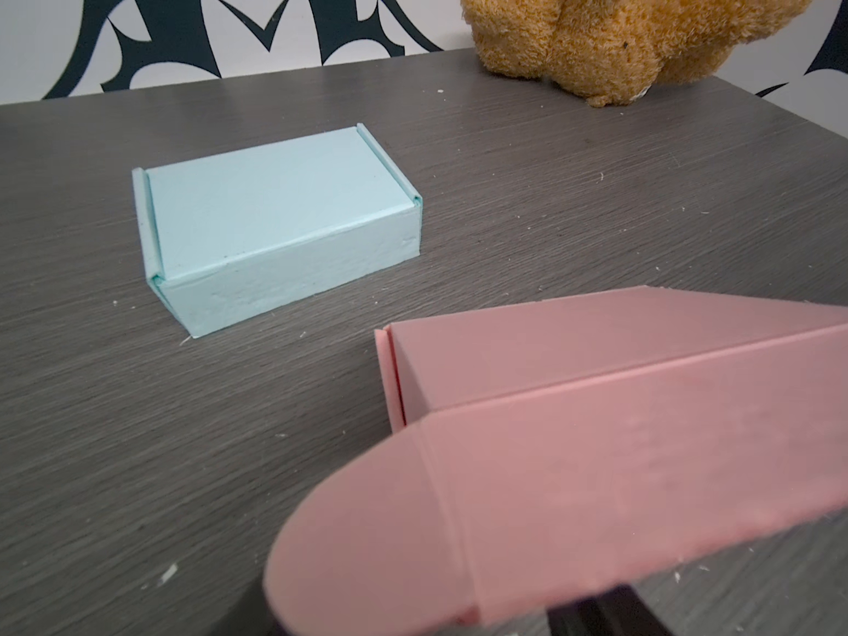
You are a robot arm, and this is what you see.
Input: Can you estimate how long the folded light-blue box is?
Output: 15.4 centimeters
